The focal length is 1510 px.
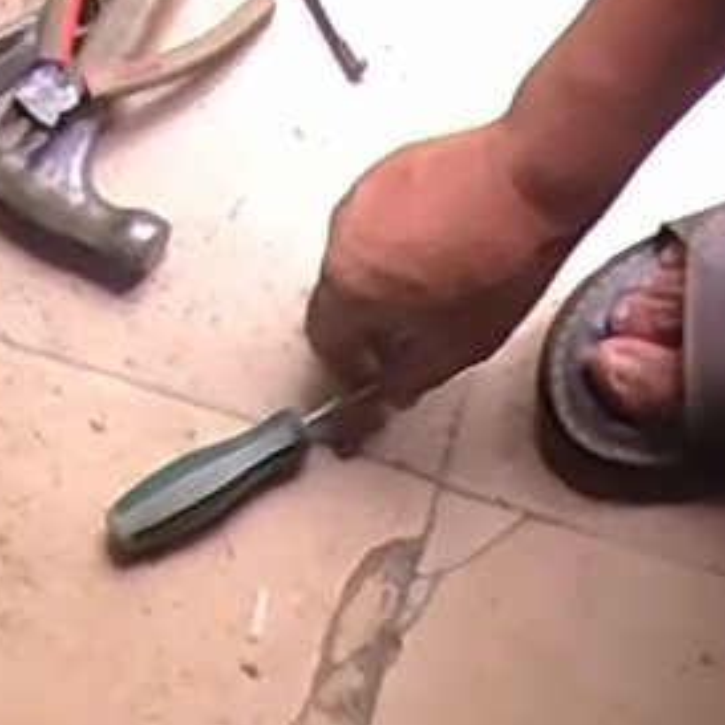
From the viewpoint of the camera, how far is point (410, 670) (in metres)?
0.659

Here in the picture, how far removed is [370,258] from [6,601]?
0.227 metres

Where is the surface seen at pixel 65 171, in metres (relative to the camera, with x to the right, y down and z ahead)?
(-0.135, -0.087, 0.685)

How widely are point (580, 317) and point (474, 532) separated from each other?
0.351 ft

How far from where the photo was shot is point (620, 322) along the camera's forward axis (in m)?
0.680

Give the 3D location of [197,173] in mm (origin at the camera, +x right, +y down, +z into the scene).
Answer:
(-77, -88, 710)

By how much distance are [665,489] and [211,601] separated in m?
0.208

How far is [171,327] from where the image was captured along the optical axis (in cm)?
69.4

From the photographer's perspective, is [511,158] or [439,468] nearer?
[511,158]

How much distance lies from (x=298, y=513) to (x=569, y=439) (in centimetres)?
12.5

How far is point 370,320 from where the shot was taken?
616 millimetres

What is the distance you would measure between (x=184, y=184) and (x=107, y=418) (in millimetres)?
116

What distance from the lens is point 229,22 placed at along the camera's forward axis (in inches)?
28.52

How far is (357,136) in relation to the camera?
737mm

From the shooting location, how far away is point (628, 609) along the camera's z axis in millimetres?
672

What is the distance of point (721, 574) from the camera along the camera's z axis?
0.678 m

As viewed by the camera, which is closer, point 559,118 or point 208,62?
point 559,118

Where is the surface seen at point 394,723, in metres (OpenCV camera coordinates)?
(0.014, 0.157, 0.653)

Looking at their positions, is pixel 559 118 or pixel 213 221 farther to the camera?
pixel 213 221

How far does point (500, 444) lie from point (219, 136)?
0.197 meters

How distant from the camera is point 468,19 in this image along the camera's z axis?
0.757 m
